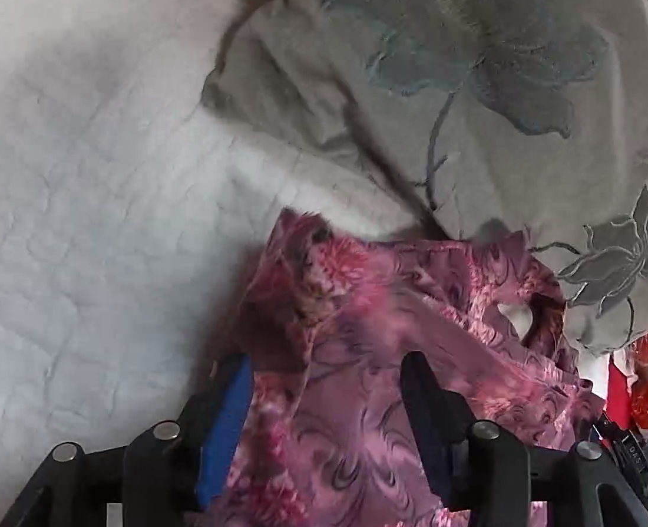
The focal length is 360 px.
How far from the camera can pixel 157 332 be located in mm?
114

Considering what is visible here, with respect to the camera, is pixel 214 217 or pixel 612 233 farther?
pixel 612 233

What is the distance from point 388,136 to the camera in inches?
7.11

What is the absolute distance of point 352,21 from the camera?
146mm

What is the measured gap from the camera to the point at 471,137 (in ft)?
0.597

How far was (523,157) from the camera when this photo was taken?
0.193 meters

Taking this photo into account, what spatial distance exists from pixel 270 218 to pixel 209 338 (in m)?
0.055

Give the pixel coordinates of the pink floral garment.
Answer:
(380, 447)

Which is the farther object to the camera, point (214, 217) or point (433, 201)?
point (433, 201)

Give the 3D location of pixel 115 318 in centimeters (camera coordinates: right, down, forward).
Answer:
(-7.0, 1.8, 10.6)

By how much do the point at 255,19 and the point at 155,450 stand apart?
191 millimetres

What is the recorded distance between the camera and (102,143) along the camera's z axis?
0.374ft

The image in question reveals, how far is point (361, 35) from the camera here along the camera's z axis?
14.8cm

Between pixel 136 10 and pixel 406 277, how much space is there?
19.0 cm

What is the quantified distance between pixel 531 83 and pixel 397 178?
10.1cm

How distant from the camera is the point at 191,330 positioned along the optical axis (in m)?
0.121

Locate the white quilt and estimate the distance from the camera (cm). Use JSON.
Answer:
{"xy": [27, 211], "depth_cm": 9.3}

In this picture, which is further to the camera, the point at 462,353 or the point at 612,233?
the point at 612,233

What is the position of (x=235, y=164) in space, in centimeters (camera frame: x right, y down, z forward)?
(-3.7, -4.2, 14.6)
